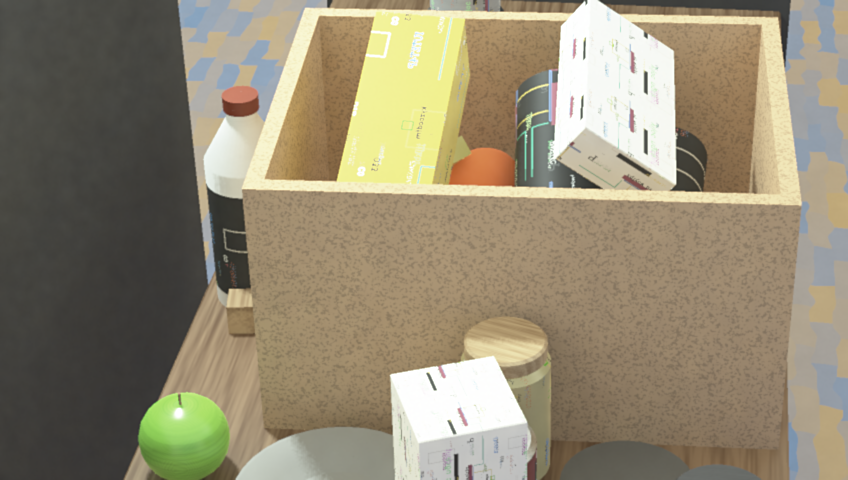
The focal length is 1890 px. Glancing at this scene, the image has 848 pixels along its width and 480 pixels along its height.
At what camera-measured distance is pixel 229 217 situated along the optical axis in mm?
1572

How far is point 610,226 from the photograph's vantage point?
53.34 inches

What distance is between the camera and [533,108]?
4.964ft

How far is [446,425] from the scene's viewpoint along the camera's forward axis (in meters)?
1.152

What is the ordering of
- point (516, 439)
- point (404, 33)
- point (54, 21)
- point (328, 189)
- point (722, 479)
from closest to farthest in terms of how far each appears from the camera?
1. point (516, 439)
2. point (722, 479)
3. point (328, 189)
4. point (404, 33)
5. point (54, 21)

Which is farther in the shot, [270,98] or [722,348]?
[270,98]

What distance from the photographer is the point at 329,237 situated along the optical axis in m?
1.384

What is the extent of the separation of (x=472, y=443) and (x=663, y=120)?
1.391 ft

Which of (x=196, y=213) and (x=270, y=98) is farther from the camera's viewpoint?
(x=270, y=98)

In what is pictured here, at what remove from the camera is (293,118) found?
149.7 centimetres

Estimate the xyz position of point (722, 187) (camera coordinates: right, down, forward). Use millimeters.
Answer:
(262, -46, 1658)

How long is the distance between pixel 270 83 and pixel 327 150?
2352mm

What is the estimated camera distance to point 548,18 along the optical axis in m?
1.590

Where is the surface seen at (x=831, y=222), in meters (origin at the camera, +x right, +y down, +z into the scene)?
(0.751, -0.032, 3.483)

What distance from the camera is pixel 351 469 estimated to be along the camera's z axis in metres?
1.434

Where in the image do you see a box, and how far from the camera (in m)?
[408,101], 1.448 m

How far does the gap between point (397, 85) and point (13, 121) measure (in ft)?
1.407

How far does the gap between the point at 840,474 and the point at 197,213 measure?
1126 mm
